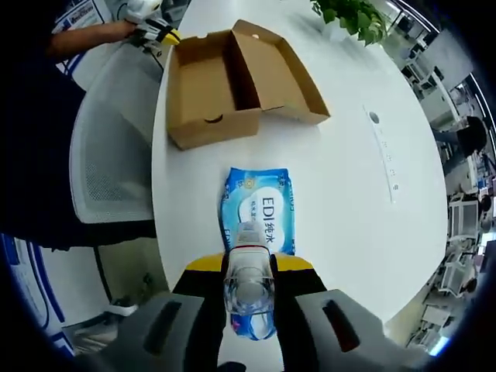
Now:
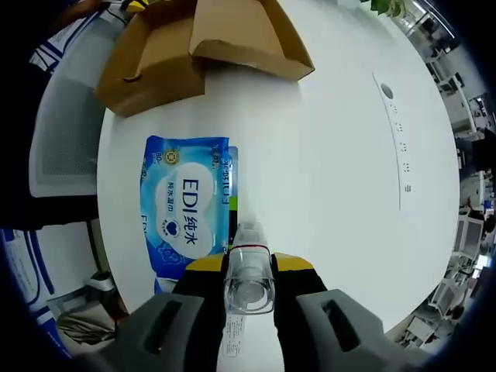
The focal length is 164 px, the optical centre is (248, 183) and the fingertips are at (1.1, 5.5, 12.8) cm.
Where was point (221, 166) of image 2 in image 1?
[287, 187]
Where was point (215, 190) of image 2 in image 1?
[284, 204]
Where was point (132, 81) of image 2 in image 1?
[211, 122]
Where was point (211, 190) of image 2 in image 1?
[282, 204]
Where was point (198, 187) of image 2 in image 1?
[273, 203]
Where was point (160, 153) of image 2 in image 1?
[242, 180]
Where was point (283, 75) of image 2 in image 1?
[309, 122]
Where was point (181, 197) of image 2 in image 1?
[262, 210]
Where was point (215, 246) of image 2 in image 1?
[284, 243]
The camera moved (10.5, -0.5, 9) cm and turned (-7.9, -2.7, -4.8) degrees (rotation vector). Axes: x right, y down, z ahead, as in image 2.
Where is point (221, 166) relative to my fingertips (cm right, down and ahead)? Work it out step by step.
Same point in image 1: (287, 187)
Lens distortion: small
With the camera's turn undone = (287, 187) rotated by (7.9, 2.7, 4.8) degrees = (296, 168)
Shift in x = 296 - 221 = 75 px
Pixels from centre = 296 - 248 = 48 px
Depth = (focal length × move right - pixels from centre × move ahead) / shift = (164 × 10.5 - 48 × 9) / 75 = (1722 - 432) / 75 = 1290 / 75 = 17.2 cm
Right of the camera = (x - centre x) × depth / focal length = (221 - 248) × 17.2 / 164 = -2.8 cm
Down from the camera = (y - centre y) × depth / focal length = (166 - 183) × 17.2 / 164 = -1.8 cm
From the fingertips = (right, down, depth) - fingertips = (-2.8, -1.8, 17.2) - (1.1, 5.5, 12.8) = (-3.9, -7.3, 4.4) cm
Between the fingers? no
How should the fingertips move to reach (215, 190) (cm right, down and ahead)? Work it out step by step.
Same point in image 1: (284, 204)
Lens distortion: small
With the camera's turn undone = (284, 204) rotated by (7.9, 2.7, 4.8) degrees = (291, 185)
Shift in x = 291 - 215 = 76 px
Pixels from centre = 291 - 248 = 43 px
Depth = (focal length × move right - pixels from centre × move ahead) / shift = (164 × 10.5 - 43 × 9) / 76 = (1722 - 387) / 76 = 1335 / 76 = 17.6 cm
Right of the camera = (x - centre x) × depth / focal length = (215 - 248) × 17.6 / 164 = -3.5 cm
Down from the camera = (y - centre y) × depth / focal length = (190 - 183) × 17.6 / 164 = 0.8 cm
From the fingertips = (right, down, depth) - fingertips = (-3.5, 0.8, 17.6) - (1.1, 5.5, 12.8) = (-4.6, -4.7, 4.8) cm
Between the fingers? no
